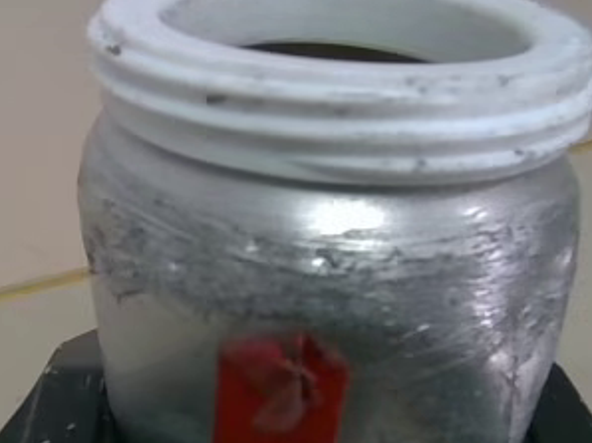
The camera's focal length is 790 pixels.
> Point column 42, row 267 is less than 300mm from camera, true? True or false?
True.
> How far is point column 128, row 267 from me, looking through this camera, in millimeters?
60mm.
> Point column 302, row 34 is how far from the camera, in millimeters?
77mm.
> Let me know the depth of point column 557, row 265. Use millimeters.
64mm.
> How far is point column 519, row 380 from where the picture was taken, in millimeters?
64mm.
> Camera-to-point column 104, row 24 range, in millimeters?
61mm.
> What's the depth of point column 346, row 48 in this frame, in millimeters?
78mm.
